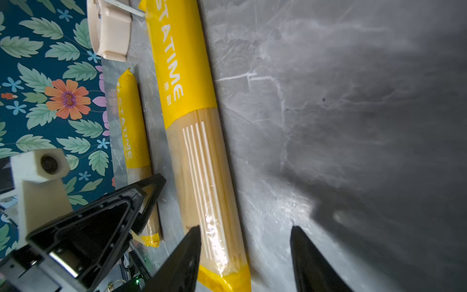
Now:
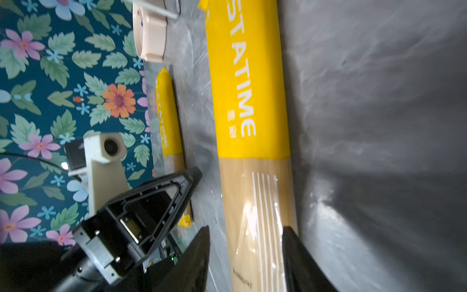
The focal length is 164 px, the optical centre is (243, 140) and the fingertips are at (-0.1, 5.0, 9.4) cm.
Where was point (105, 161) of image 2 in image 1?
[41, 180]
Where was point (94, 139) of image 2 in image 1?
[27, 155]
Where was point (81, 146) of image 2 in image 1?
[7, 166]
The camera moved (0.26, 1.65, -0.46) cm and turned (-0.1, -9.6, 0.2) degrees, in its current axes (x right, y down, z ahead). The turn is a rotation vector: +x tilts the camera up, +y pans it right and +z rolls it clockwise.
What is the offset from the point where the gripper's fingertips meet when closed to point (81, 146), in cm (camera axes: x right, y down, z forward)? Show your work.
Same point in image 1: (7, 166)
Lens distortion: small
Without the rotation = (7, 166) rotated by (0.1, 9.6, -0.2) degrees = (76, 162)
Parallax in y = 162 - 146 = 16 px
Pixels from centre = 162 - 140 = 22 px
Depth = (focal length * move down - pixels from centre * move ahead) / parallax = (164 * 1.65 - 22 * (-0.46)) / 16 = (270.6 - (-10.12)) / 16 = 280.72 / 16 = 17.5 cm
Right of the camera: about -17.5 cm
Down from the camera: about 0.6 cm
From the fingertips = (right, down, depth) - fingertips = (-17.5, 0.6, 17.5) - (-0.1, 5.0, 9.4) = (-17.4, -4.4, 8.1) cm
If I closed now, would that point be between the fingertips? no
